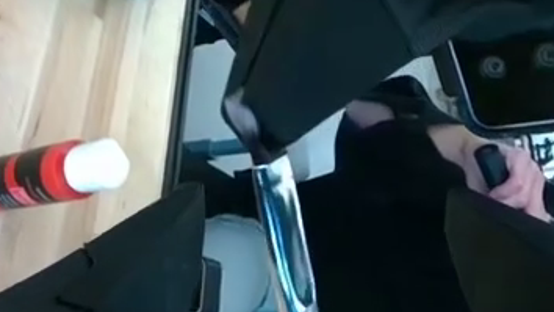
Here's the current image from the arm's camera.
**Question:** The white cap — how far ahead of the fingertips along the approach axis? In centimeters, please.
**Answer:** 14.4 centimeters.

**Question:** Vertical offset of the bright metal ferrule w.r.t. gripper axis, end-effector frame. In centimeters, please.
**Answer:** Down 0.4 centimeters.

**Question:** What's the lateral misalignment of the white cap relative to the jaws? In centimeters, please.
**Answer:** Left 10.6 centimeters.

